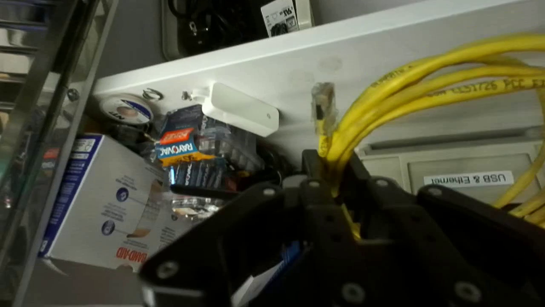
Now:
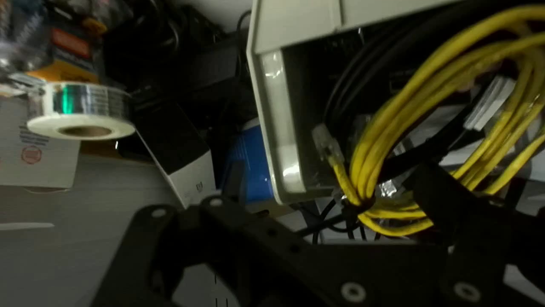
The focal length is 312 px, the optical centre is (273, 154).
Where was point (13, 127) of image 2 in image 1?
[158, 231]
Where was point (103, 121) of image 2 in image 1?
hidden
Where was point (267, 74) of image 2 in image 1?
hidden
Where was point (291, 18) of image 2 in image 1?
hidden
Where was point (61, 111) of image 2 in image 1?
hidden
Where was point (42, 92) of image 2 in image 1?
hidden
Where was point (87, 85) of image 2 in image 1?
hidden
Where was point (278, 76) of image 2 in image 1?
hidden
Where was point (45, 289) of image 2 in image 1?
out of view
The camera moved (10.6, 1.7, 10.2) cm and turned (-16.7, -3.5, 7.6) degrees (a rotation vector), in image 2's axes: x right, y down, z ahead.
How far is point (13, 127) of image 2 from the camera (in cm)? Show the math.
Match in image 1: (158, 231)
Lens distortion: small
Without the rotation = (158, 231) rotated by (16.7, 3.5, -7.6) degrees = (187, 151)
Parallax in x = 187 - 13 = 174 px
Pixels from centre = 187 - 273 = -86 px
Depth = (focal length × move right - pixels from centre × move ahead) / parallax = (312 × 10.6 - (-86) × 10.2) / 174 = (3307.2 - (-877.2)) / 174 = 4184.4 / 174 = 24.0 cm
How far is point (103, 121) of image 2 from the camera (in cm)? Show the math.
Match in image 1: hidden, so can't triangulate
Estimated depth ≈ 20.4 cm
